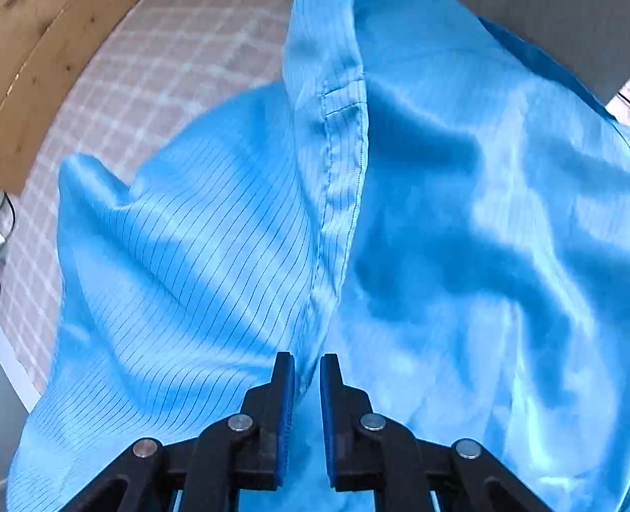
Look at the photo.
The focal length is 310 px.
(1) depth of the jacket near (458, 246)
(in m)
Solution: 0.160 m
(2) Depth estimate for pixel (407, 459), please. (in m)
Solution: 0.057 m
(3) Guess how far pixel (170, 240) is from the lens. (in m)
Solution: 0.151 m
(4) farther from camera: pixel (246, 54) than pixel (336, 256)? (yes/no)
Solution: yes
